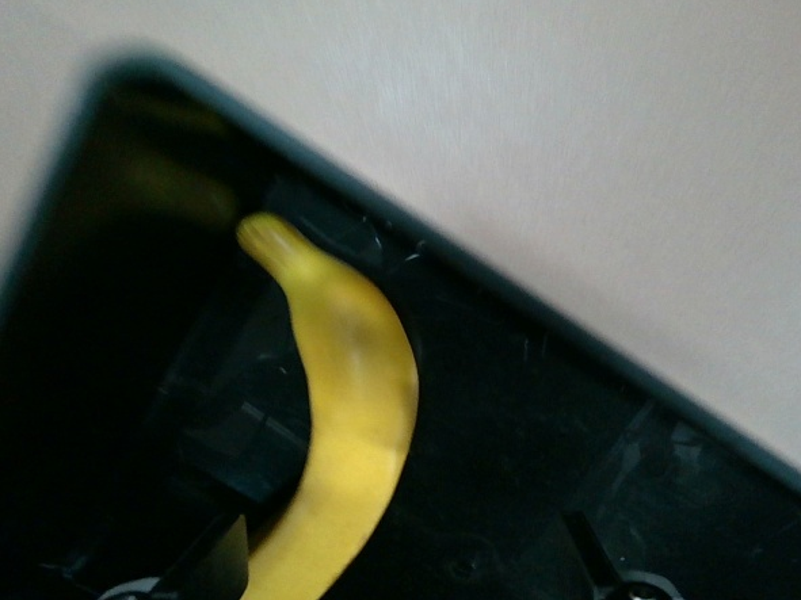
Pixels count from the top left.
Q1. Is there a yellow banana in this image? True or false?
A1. true

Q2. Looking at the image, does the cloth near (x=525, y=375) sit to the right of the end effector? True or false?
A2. I don't see any cloth in this image.

